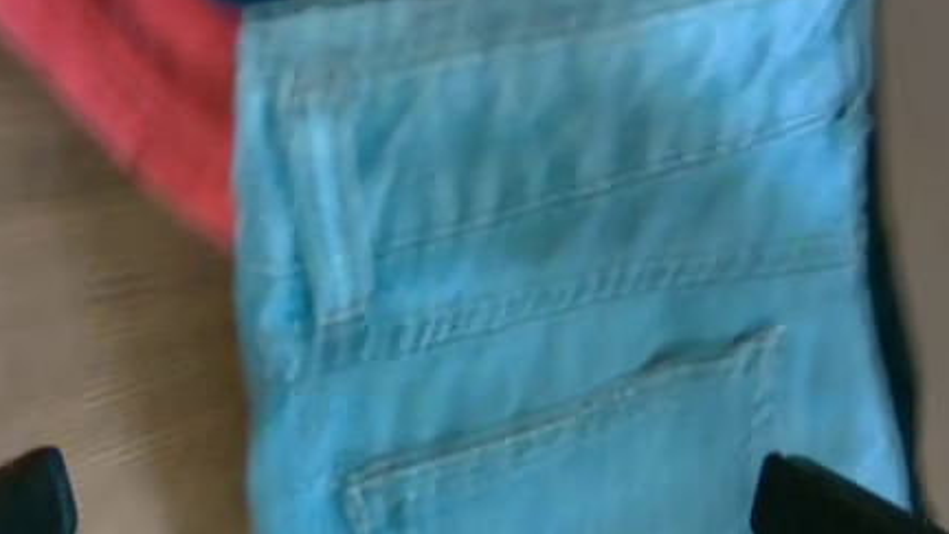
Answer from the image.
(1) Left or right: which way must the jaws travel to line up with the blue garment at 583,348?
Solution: Right
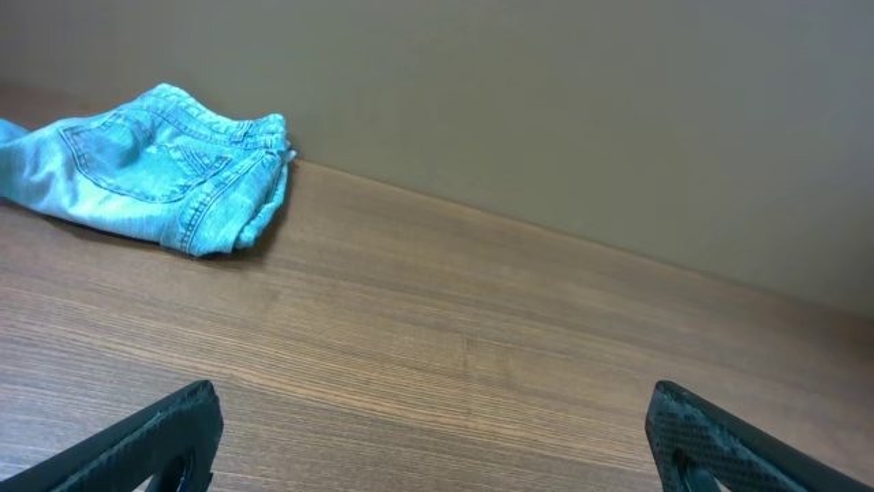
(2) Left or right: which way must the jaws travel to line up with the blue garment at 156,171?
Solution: Left
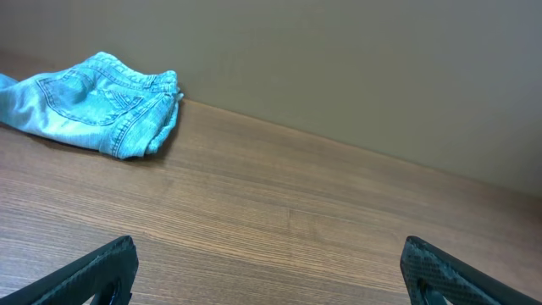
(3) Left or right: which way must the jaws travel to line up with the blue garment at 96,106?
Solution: Left
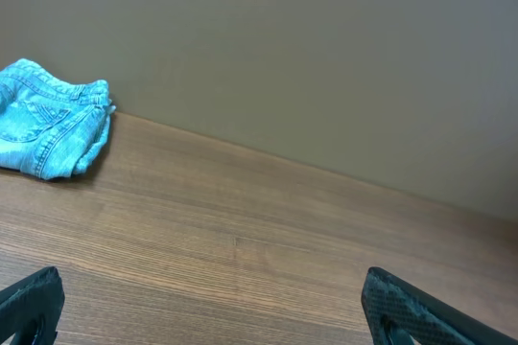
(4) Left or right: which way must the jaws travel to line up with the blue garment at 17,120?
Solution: Left
